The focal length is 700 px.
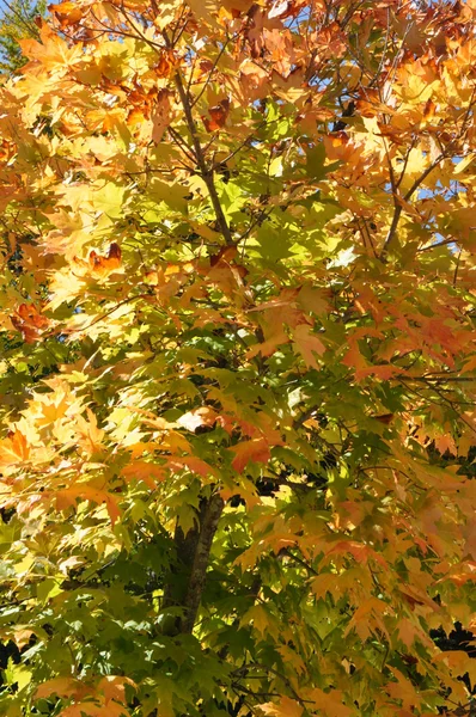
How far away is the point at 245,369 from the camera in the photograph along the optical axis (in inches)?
104

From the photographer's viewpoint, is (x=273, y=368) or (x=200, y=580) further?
(x=200, y=580)

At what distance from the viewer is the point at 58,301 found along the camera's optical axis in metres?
2.48

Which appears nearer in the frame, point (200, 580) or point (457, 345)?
point (457, 345)

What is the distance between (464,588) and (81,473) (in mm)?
2511

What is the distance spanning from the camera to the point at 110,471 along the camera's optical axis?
6.57ft

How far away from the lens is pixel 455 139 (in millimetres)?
2361

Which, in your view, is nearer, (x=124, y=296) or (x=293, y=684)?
(x=124, y=296)

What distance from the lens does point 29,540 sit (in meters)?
2.77

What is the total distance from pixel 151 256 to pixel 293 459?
37.5 inches

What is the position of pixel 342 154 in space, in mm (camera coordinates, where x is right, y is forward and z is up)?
(370, 2490, 722)

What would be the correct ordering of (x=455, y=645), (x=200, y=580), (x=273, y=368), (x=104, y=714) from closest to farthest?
1. (x=104, y=714)
2. (x=273, y=368)
3. (x=200, y=580)
4. (x=455, y=645)

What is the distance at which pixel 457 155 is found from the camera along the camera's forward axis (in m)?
2.70

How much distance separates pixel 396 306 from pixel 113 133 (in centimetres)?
120

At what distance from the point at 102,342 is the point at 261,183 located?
4.26 ft

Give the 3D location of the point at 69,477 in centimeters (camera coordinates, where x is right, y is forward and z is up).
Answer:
(-50, 211, -36)

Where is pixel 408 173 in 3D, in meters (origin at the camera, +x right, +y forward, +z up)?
(0.66, 2.72, 0.71)

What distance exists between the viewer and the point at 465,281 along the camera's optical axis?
269cm

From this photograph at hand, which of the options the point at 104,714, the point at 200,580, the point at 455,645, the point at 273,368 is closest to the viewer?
the point at 104,714

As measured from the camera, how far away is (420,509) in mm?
2400

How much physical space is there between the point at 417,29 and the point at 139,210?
1504 mm

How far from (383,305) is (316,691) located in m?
1.65

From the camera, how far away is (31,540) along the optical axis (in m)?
2.78
